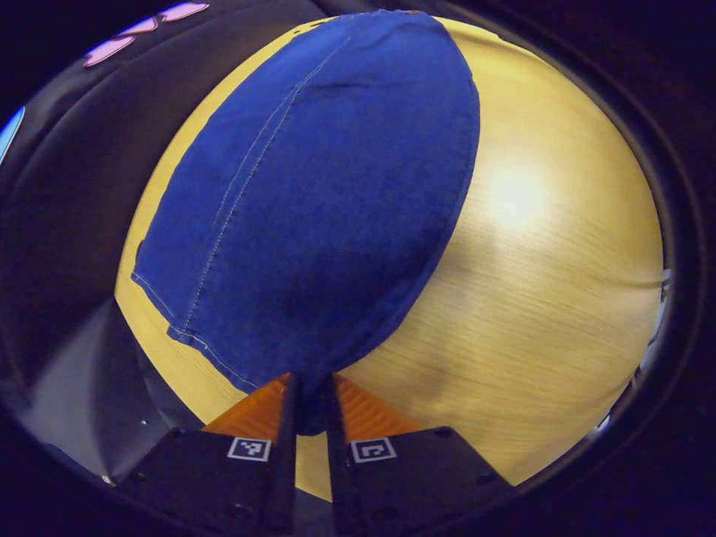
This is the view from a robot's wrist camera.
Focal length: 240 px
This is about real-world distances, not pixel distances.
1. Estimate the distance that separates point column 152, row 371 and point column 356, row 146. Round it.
~59 cm
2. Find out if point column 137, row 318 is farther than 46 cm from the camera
nope
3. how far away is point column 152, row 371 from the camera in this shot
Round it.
~33 cm
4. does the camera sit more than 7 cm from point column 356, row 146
yep
